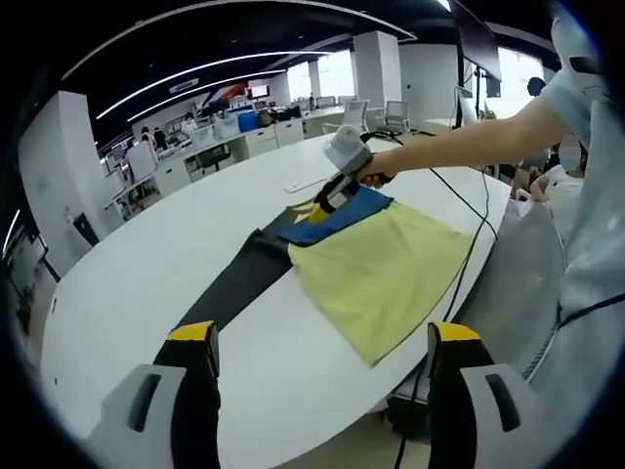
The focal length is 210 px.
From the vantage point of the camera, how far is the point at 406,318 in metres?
0.29

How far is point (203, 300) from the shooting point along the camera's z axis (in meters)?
0.35

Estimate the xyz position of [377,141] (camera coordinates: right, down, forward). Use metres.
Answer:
(0.332, -0.564, 1.102)

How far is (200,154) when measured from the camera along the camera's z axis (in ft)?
8.87

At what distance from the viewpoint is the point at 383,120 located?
3347 millimetres

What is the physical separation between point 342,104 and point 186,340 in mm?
4919

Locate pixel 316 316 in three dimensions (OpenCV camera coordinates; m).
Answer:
(-0.007, 0.128, 0.315)

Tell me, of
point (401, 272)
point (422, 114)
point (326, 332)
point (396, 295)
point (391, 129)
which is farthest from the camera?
point (422, 114)

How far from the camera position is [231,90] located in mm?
5423

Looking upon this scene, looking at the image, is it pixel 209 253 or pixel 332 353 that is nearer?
pixel 332 353

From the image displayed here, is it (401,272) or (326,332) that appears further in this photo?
(401,272)

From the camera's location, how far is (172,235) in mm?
561

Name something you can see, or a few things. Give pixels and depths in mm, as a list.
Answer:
- white table (146, 283): 399 mm
- dark sleeve (244, 278): 393 mm

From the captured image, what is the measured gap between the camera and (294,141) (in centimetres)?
252.6

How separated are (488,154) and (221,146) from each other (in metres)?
3.51

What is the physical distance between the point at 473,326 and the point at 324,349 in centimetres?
25.3

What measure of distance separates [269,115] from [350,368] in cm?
271.8

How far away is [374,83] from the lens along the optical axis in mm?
3343
